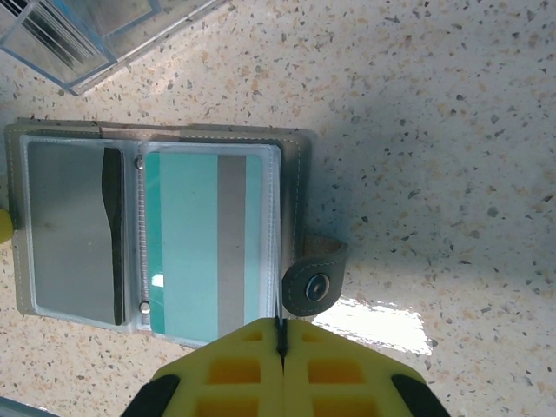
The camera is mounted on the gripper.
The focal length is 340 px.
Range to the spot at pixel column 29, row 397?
8.2 in
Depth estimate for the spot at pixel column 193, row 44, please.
5.8 in
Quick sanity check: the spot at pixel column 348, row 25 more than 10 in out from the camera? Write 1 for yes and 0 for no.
0
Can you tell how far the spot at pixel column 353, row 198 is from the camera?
5.5 in
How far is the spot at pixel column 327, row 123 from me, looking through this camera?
5.4 in
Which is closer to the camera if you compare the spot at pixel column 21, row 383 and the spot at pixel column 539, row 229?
the spot at pixel column 539, row 229
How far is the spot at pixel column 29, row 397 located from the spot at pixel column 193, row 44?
9.1 in
